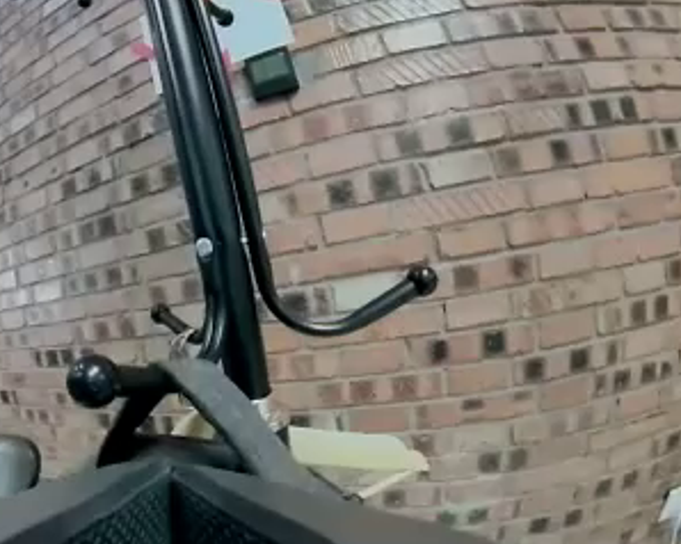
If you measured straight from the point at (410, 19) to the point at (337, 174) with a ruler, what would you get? ~0.316 metres
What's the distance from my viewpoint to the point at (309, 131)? ~0.606 metres
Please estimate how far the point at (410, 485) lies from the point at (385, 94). ~0.706 metres
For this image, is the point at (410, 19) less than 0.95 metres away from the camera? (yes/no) Yes
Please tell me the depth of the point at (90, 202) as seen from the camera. ~0.608 metres
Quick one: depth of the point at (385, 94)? ~0.601 metres
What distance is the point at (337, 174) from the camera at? ~0.612 metres
